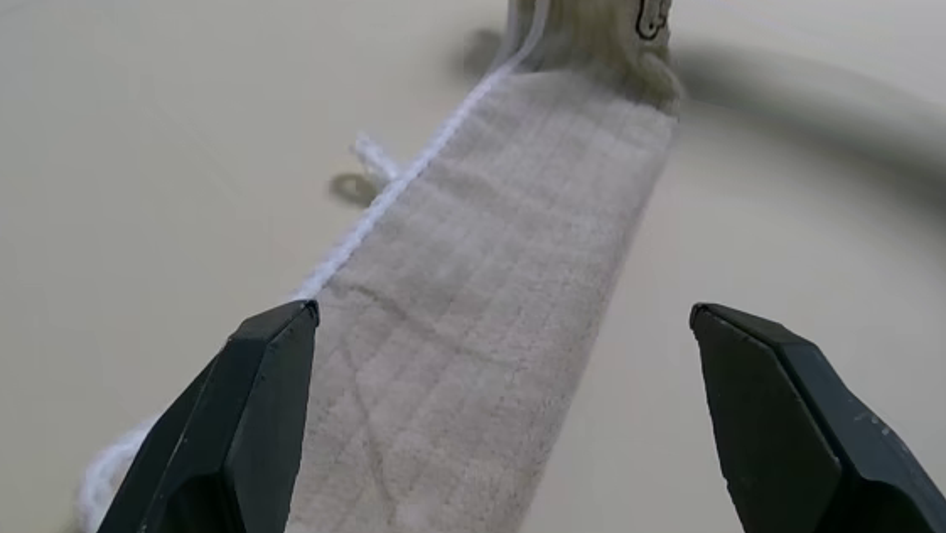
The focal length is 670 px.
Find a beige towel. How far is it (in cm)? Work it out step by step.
Pixel: (466, 296)
Edges: (353, 235), (594, 331)
Span in pixels = sqrt((594 - 353)**2 + (331 - 235)**2) = 259 px
Actual span ~ 11.1 cm
Distance = focal length * actual span / span in pixels = 670 * 11.1 / 259 = 28.7 cm
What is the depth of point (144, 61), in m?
0.388
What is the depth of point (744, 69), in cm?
41.9
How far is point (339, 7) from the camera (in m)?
0.443
